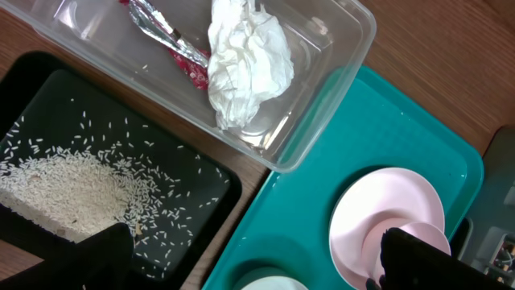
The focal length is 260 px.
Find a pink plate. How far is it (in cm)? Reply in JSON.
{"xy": [392, 193], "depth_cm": 38.5}
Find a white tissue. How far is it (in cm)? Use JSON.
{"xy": [251, 64], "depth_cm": 29.4}
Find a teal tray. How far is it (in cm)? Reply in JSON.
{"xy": [381, 134], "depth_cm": 38.5}
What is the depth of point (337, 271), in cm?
38.5
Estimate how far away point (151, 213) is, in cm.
32.8
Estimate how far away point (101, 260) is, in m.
0.08
